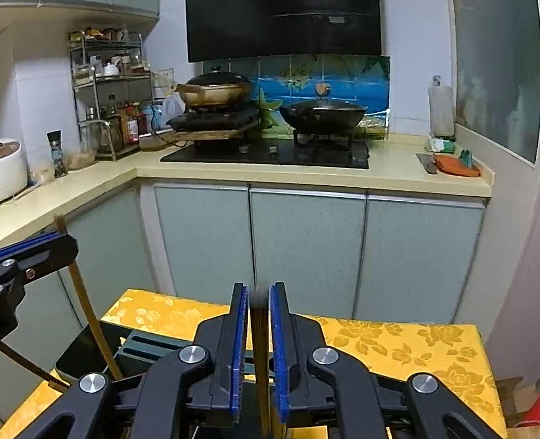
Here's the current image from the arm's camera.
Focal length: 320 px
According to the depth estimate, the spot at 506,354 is 675 mm from the camera.
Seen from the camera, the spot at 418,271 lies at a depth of 955 mm.
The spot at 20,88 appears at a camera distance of 866 mm.
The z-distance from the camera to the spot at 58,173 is 1041 mm.
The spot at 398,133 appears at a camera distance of 1317 mm.
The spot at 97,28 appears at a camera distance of 1085 mm.
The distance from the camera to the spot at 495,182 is 754 mm.
